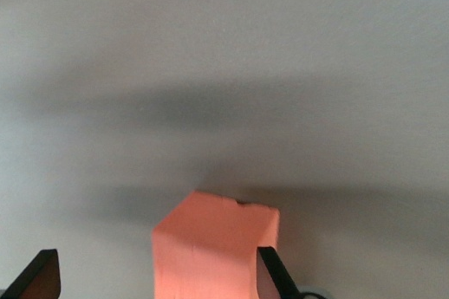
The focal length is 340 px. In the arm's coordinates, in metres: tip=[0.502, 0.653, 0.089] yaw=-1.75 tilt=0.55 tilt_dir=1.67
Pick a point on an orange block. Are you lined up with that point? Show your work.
Orange block: at (206, 241)
Spot straight below the gripper: (228, 187)
Error right in the image ~ 0.011 m, after correcting for the viewing angle (in raw pixels, the point is left of the landing spot)
Error up in the image ~ -0.008 m
Image right, in the arm's axes = (cos(yaw), sin(yaw)) = (cos(-1.75), sin(-1.75)) = (-0.178, -0.984)
Image up, in the arm's axes = (-sin(yaw), cos(yaw)) = (0.984, -0.178)
Move = error right * image right + error up * image up = 0.011 * (-0.178, -0.984) + (-0.008) * (0.984, -0.178) = (-0.010, -0.009) m
New position = tip + move = (0.502, 0.653) + (-0.010, -0.009) = (0.492, 0.644) m
Distance to move = sqrt((-0.010)**2 + (-0.009)**2) = 0.013 m
Lined up (within 0.02 m)? 0.013 < 0.02, so yes
